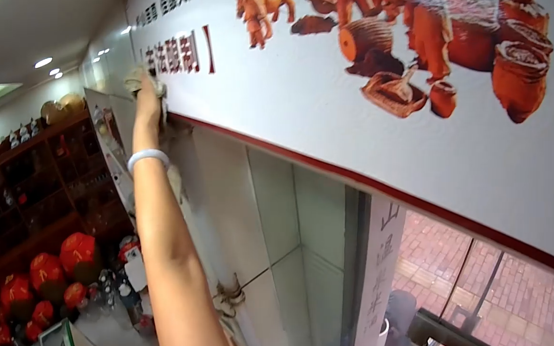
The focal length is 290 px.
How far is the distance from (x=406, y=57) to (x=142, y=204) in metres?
0.307

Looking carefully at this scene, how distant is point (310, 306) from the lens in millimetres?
1121

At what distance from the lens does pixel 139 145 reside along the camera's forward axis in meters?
0.383

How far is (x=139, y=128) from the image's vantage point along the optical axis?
0.396 metres

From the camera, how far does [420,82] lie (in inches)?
5.26

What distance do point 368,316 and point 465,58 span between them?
1.168 metres

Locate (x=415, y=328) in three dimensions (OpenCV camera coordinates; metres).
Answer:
(0.279, 0.314, 0.481)

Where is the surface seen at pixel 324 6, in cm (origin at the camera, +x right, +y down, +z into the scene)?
(2.7, -10.4, 15.9)

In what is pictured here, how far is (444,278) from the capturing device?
2741 millimetres

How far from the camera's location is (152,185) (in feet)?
1.087

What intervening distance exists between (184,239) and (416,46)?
11.35 inches

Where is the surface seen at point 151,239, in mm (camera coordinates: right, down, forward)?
(-137, 69, 290)

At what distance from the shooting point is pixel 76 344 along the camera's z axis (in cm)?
144.8

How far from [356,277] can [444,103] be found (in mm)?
817

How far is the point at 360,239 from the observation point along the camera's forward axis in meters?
0.763

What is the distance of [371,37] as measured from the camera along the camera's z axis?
14.6 centimetres
